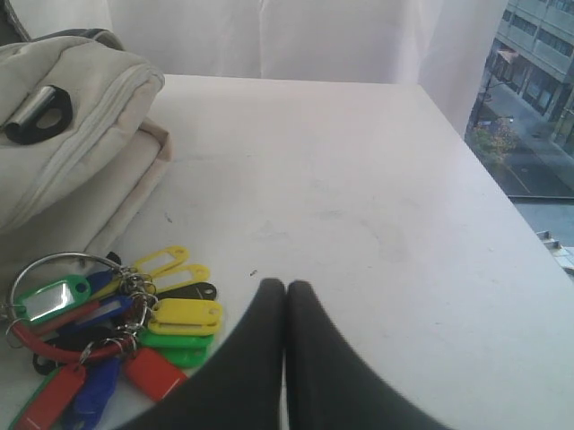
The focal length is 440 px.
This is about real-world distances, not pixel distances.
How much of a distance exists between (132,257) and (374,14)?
1.857ft

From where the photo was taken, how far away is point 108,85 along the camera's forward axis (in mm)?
323

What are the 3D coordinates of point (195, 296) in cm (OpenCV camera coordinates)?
(-6.7, 7.4, 32.8)

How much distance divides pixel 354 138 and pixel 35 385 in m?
0.421

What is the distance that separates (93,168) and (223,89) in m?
0.399

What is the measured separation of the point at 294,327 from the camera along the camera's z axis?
0.301ft

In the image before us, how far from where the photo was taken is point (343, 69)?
770 mm

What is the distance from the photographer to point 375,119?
61.2 cm

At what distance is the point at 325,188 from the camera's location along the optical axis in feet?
1.521

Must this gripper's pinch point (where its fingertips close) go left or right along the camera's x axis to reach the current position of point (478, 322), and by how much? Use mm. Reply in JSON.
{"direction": "right", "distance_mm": 144}

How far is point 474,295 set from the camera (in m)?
0.355

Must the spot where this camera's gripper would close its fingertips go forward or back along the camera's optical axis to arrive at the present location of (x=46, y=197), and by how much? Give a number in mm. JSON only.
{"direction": "forward", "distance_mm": 138}

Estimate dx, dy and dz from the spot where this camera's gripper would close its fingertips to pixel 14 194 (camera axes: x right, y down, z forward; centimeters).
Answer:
(-14.9, -3.3, 12.6)

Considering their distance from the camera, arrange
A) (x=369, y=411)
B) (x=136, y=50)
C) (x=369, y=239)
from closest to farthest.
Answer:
(x=369, y=411)
(x=369, y=239)
(x=136, y=50)

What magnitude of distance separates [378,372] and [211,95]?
0.467 metres

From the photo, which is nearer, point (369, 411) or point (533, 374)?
point (369, 411)

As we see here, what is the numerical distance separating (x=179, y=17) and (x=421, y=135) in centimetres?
42.8

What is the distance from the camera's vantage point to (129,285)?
0.327 metres

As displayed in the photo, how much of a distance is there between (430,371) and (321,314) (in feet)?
0.772

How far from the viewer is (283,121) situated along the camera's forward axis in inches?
23.13

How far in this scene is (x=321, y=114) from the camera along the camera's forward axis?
61.4 cm

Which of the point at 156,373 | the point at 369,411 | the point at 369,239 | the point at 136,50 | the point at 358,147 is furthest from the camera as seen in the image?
the point at 136,50

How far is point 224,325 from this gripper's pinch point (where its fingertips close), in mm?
207

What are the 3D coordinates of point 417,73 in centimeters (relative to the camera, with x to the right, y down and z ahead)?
(23.1, -21.5, 78.0)

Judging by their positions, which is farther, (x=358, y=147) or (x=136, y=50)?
(x=136, y=50)

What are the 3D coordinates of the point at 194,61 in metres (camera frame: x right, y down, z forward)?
(-0.156, -0.230, 0.756)
